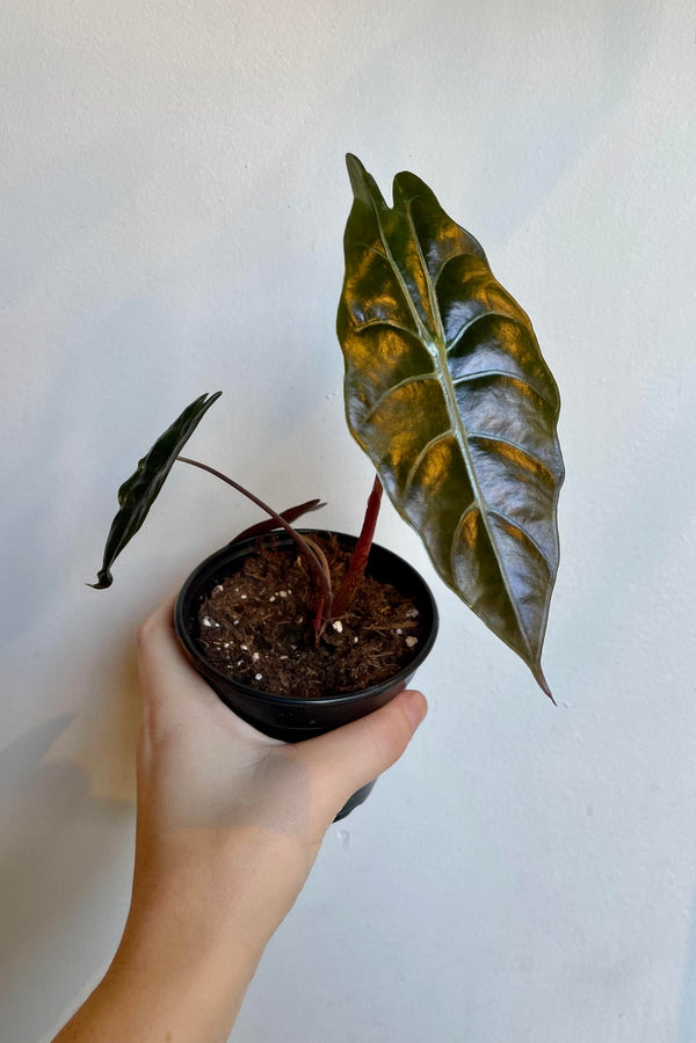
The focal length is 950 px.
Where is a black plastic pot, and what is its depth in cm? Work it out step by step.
Pixel: (290, 708)
Opposite edges: (174, 622), (411, 678)
Span in pixels = √((411 − 174)² + (678 − 622)²) = 244 px
Real span ≈ 10.1 cm
Depth = focal length × real span / span in pixels = 950 × 10.1 / 244 = 39.3 cm
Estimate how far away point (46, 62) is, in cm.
42.3
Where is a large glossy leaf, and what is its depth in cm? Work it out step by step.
Pixel: (454, 407)
Opposite edges: (352, 157), (546, 690)
Span in pixels = √((546 − 352)² + (690 − 157)²) = 567 px
Real span ≈ 18.9 cm
Depth = focal length × real span / span in pixels = 950 × 18.9 / 567 = 31.7 cm
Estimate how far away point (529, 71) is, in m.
0.42
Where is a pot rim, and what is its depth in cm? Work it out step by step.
Pixel: (299, 700)
Opposite edges: (174, 617), (434, 642)
Span in pixels = √((434 − 174)² + (642 − 617)²) = 261 px
Real span ≈ 10.8 cm
Depth = focal length × real span / span in pixels = 950 × 10.8 / 261 = 39.3 cm
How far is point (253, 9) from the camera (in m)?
0.42
